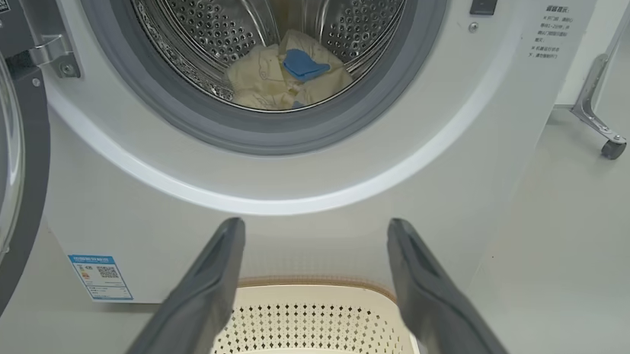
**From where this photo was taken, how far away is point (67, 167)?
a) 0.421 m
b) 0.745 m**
a)

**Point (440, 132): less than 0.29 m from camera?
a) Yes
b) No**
b)

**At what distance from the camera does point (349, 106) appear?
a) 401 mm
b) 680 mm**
a)

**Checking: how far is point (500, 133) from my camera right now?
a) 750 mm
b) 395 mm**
b)

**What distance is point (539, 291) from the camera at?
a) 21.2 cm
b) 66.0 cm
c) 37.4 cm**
b)

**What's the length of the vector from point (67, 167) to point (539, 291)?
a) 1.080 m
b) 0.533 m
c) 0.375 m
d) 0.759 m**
d)

